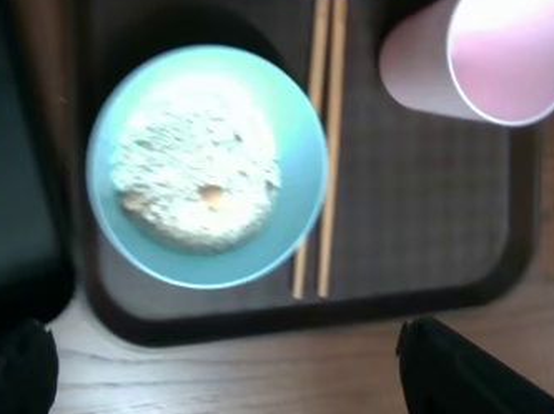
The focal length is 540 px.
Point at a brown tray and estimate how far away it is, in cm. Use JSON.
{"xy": [436, 220], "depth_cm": 35.6}
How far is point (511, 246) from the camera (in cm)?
36.7
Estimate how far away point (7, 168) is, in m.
0.290
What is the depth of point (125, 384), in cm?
31.6
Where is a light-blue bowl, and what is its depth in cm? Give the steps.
Pixel: (207, 271)
Edge pixels: (207, 45), (207, 288)
Span in the image = 288 − 45 = 243 px
Actual span ≈ 12.3 cm
Distance from the camera = focal length × actual span ÷ span in the image = 540 × 12.3 ÷ 243 = 27.3 cm
